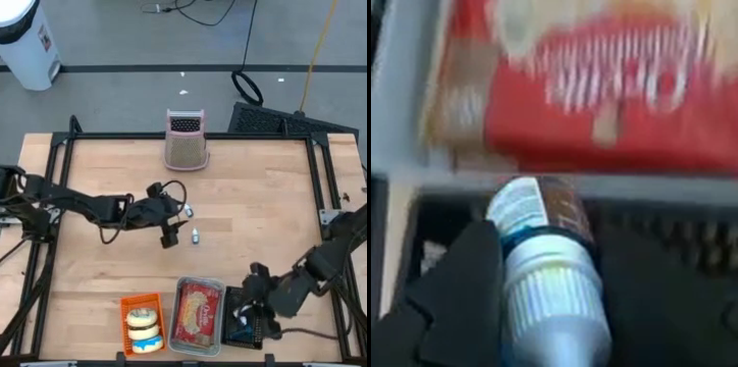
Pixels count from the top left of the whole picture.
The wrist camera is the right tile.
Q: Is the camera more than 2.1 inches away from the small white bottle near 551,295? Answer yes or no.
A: Yes.
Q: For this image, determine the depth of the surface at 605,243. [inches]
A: 3.8 inches.
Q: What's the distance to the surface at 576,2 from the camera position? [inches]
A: 9.3 inches.
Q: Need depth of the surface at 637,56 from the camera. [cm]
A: 22.8 centimetres.
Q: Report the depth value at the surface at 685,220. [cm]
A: 20.4 centimetres.
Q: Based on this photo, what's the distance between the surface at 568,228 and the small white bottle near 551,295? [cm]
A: 1.6 centimetres.
